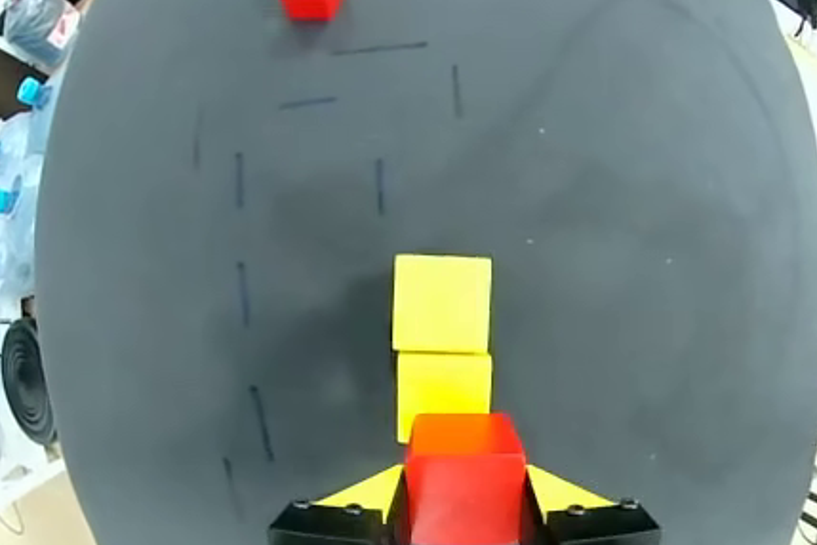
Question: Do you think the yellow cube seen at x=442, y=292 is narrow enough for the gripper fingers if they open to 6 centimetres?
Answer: yes

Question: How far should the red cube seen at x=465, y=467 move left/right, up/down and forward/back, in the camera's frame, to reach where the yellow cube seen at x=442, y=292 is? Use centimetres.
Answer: left 0.7 / up 4.6 / forward 2.9

